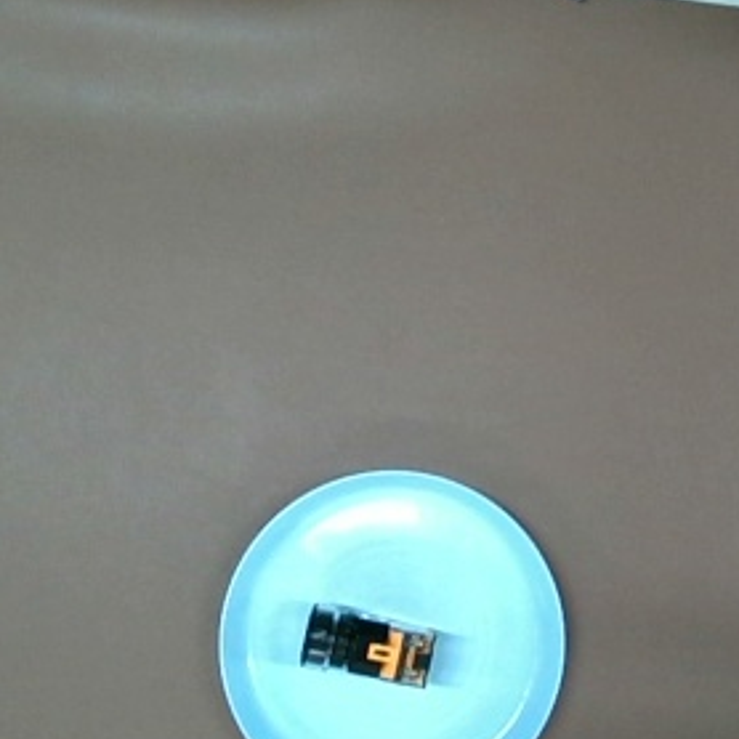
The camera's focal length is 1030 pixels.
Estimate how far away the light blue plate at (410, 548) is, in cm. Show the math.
Physical span ≈ 18.6 cm
Edge pixels: (221, 644), (564, 644)
Span in the image = 564 - 221 = 343 px
Distance from the camera = focal length * physical span / span in the image = 1030 * 18.6 / 343 = 55.9 cm
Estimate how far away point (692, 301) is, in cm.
58.6
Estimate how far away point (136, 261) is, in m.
0.584
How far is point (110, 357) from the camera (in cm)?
58.0
